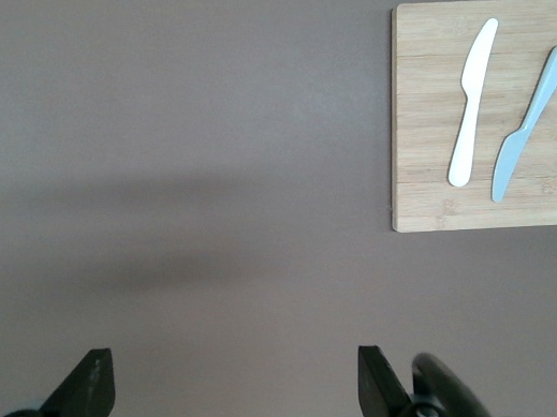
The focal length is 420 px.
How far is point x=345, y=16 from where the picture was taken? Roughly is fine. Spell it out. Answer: forty-three centimetres
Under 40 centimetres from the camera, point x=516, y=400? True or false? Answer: false
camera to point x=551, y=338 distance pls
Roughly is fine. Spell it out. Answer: fifty-one centimetres
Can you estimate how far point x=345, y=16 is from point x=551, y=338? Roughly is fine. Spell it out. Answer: forty-five centimetres
